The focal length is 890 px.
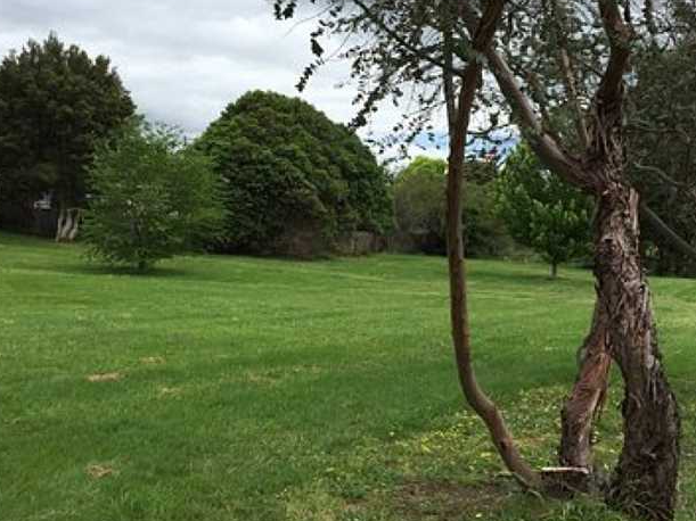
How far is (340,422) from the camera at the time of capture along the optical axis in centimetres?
714

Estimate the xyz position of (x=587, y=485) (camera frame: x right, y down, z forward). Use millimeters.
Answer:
(1295, 1219, 4755)

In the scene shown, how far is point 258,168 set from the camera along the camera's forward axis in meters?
38.0

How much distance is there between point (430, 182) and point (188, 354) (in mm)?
42097

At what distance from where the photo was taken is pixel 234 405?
771 cm

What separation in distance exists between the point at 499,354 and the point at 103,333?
17.9 ft

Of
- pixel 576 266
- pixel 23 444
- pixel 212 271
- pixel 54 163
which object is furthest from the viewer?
pixel 576 266

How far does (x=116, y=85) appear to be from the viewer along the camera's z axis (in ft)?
127

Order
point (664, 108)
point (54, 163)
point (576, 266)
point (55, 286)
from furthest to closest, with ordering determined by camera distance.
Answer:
point (576, 266) > point (54, 163) > point (55, 286) > point (664, 108)

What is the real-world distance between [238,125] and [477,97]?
3497cm

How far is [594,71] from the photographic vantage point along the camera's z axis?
20.6 feet

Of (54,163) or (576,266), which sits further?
(576,266)

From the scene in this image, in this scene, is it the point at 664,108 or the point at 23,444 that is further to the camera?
the point at 664,108

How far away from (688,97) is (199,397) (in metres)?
5.15

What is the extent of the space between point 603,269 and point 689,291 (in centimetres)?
2563

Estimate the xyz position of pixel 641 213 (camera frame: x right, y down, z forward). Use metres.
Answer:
(3.14, -0.51, 9.33)

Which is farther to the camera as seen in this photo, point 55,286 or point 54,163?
point 54,163

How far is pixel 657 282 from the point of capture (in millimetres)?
32325

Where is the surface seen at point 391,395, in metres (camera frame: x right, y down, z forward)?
(0.41, 1.28, 8.41)

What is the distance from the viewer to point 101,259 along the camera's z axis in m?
28.0

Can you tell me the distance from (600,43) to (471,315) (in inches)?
489

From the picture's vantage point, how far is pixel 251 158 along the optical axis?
38.1 m

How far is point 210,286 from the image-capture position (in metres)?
23.1
